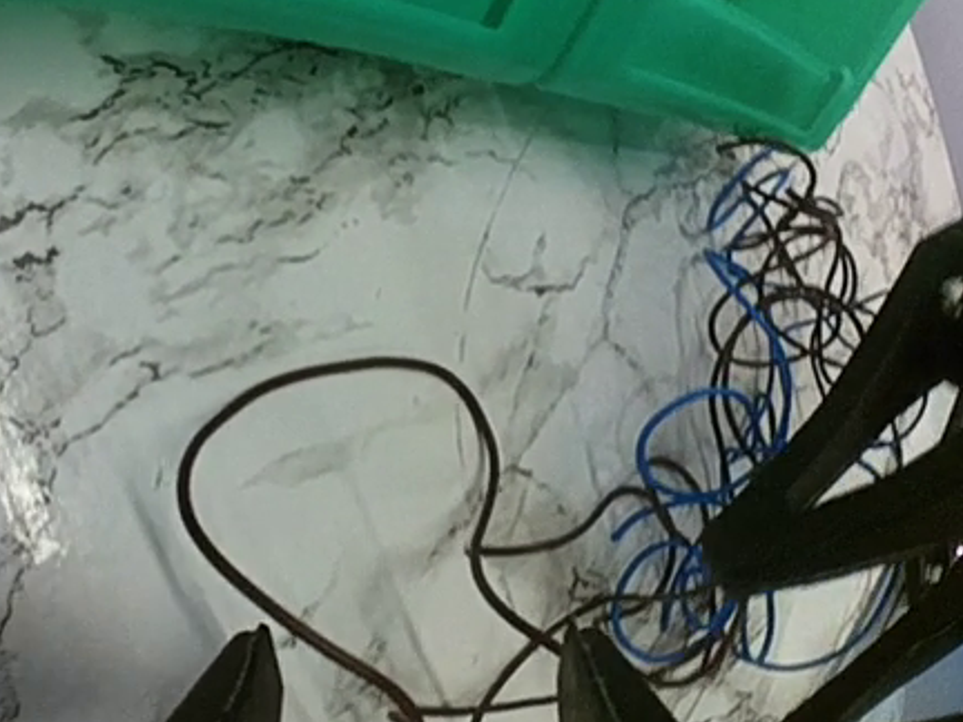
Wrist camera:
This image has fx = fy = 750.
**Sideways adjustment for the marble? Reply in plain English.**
Roughly 2.3 inches to the left.

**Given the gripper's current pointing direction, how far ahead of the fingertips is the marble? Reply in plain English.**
Still 1.0 inches.

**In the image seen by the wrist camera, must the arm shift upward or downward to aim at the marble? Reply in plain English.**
That's a move up.

